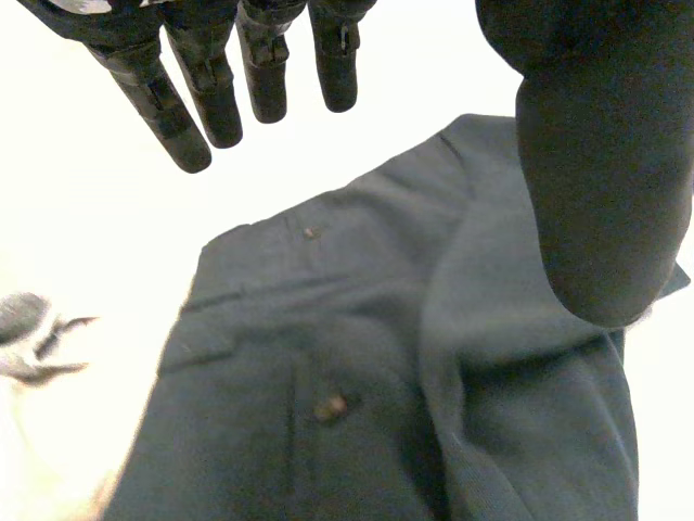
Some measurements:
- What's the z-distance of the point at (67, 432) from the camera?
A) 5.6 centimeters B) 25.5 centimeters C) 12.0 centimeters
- B)
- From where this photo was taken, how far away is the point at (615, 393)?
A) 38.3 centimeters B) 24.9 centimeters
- B)
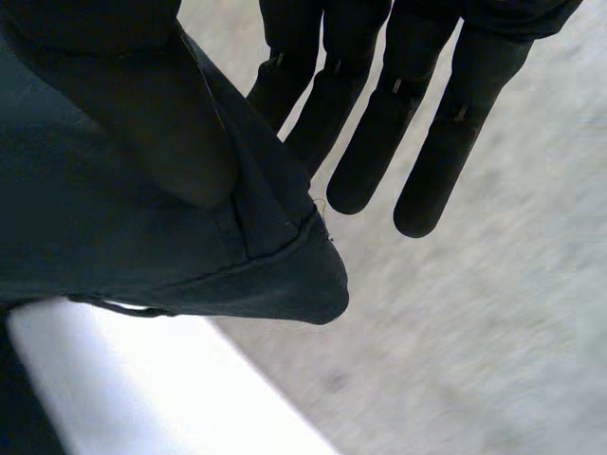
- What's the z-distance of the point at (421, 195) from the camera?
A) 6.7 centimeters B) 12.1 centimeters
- B)
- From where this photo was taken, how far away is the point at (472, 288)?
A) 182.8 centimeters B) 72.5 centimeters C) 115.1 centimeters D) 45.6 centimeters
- D)
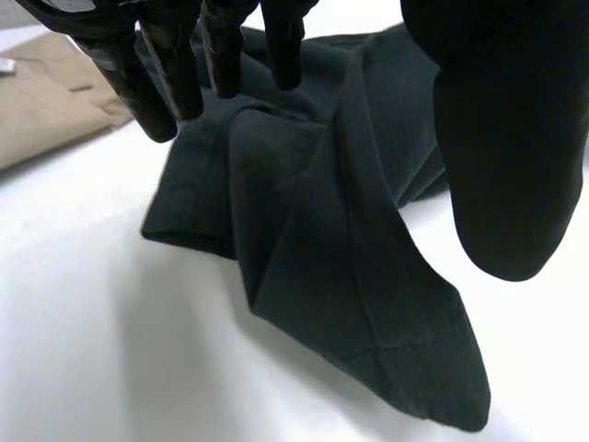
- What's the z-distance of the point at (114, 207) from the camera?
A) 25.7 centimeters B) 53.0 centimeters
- A)
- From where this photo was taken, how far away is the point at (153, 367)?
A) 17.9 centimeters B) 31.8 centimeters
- A)
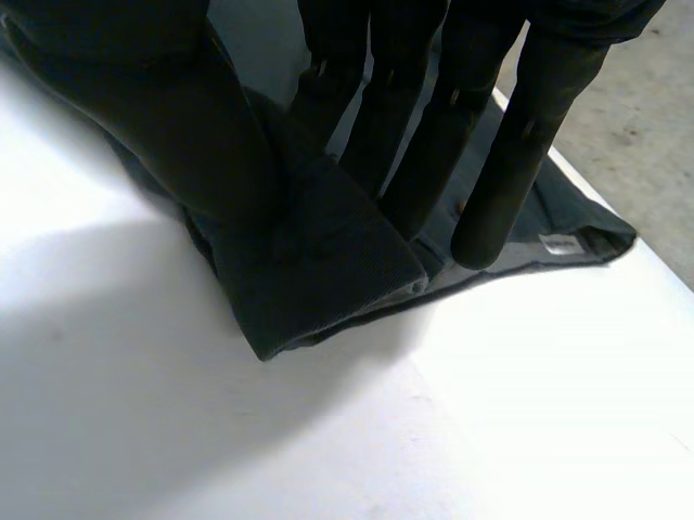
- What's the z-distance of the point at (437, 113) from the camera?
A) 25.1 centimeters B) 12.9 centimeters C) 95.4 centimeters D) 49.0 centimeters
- B)
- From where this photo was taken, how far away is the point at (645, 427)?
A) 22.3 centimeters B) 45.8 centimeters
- A)
